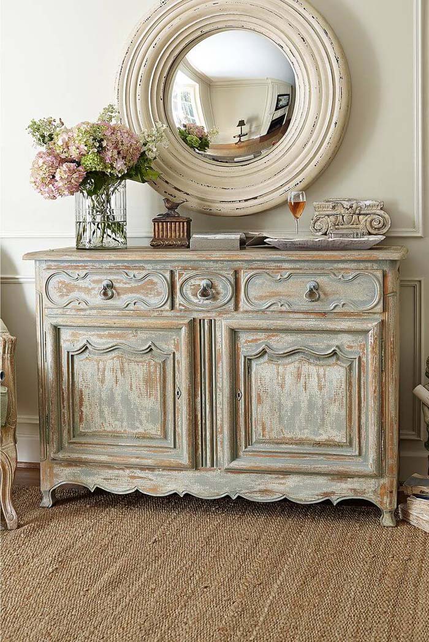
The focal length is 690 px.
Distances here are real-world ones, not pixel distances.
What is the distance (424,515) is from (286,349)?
0.76 meters

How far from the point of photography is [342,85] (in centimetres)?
271

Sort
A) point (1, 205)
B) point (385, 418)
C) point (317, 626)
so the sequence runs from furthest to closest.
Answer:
point (1, 205) → point (385, 418) → point (317, 626)

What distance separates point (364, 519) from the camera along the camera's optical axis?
252 cm

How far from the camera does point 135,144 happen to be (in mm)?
2648

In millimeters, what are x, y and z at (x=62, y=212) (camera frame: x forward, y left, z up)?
(3100, 689, 493)

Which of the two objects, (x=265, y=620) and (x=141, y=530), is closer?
(x=265, y=620)

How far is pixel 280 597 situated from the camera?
201 cm

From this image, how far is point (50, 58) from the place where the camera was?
300 centimetres

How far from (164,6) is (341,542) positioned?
2198 millimetres

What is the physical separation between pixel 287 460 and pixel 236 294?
2.04ft

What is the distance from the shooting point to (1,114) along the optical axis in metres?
3.09

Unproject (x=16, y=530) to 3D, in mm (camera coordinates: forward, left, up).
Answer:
(2467, 714, -757)

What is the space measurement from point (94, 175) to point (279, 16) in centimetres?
98

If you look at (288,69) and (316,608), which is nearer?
(316,608)

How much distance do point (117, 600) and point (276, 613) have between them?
47cm

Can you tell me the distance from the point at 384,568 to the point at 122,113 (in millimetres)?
2044

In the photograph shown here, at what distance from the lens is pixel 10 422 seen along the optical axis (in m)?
2.50

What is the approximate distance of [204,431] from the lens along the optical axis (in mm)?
2508

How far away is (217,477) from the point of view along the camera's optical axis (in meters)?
2.51

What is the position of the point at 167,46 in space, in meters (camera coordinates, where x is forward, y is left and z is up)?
(2.85, 0.20, 1.14)

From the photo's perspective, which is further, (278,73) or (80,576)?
(278,73)

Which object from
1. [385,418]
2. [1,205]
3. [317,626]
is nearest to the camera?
[317,626]
